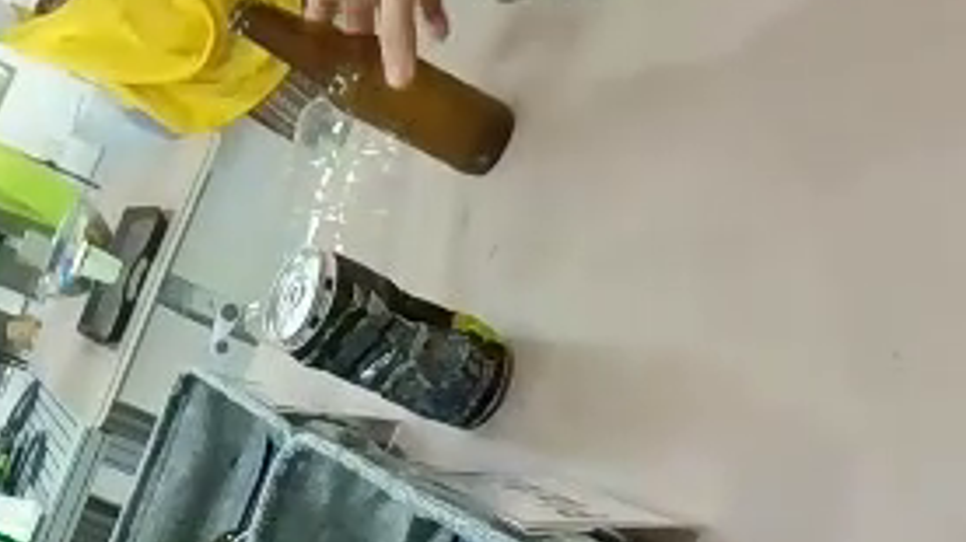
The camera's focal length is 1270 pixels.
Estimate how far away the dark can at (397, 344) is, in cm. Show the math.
Real size ≈ 13.6 cm
Edge pixels: (274, 286), (501, 393)
Size in pixels = √((501 − 274)² + (393 − 286)²) = 251 px
Depth = focal length × real size ÷ size in pixels = 1270 × 13.6 ÷ 251 = 68.8 cm
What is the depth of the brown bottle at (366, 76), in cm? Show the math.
Real size ≈ 18.8 cm
Edge pixels: (240, 11), (501, 147)
Size in pixels = √((501 − 240)² + (147 − 11)²) = 294 px
Depth = focal length × real size ÷ size in pixels = 1270 × 18.8 ÷ 294 = 81.2 cm
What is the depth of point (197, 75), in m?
2.541
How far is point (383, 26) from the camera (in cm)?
72.7
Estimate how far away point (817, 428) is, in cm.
45.8
